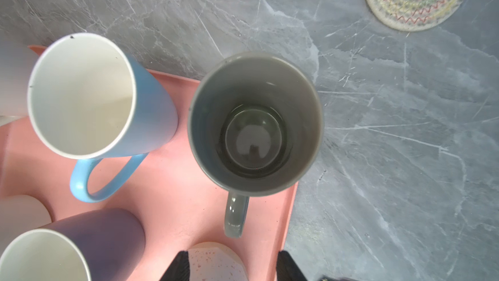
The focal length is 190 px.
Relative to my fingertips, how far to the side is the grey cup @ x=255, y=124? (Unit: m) Estimate: 0.024 metres to the right.
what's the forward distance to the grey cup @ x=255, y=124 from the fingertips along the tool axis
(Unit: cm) Roughly 15.0 centimetres.
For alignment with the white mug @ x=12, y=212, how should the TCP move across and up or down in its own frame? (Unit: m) Move the gripper 0.241 metres to the left and 0.063 metres down.
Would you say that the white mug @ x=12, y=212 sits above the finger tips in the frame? Yes.
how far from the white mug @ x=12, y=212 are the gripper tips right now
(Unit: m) About 0.269 metres straight-line.
